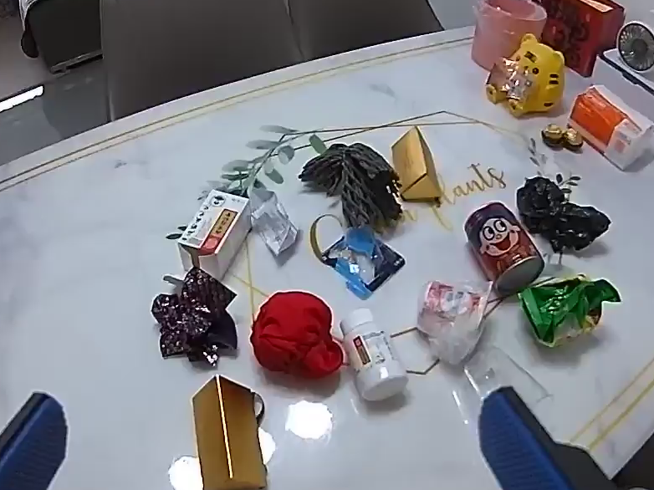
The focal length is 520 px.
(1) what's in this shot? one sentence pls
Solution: A white marble-look table with assorted small items scattered on it, including wrappers, boxes, a can and crumpled bits of cloth, with blue gripper tips at the bottom corners.
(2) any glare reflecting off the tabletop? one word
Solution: Yes
(3) Before I do anything, I need to know how wide the red crumpled ball located at (296,335) is.
Solution: 7.4 cm or so.
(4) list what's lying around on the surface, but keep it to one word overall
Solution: Clutter
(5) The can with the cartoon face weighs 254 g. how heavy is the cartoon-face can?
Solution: 254 g
